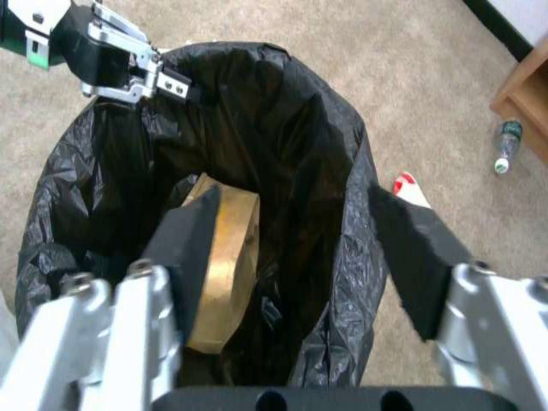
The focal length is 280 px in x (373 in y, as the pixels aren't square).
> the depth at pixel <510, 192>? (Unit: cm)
86.5 centimetres
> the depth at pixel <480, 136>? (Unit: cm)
91.6 centimetres
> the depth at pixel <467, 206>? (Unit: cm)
80.9 centimetres
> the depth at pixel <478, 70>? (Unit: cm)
102.4 centimetres
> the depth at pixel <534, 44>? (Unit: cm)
105.7 centimetres
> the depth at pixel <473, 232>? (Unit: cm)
78.5 centimetres
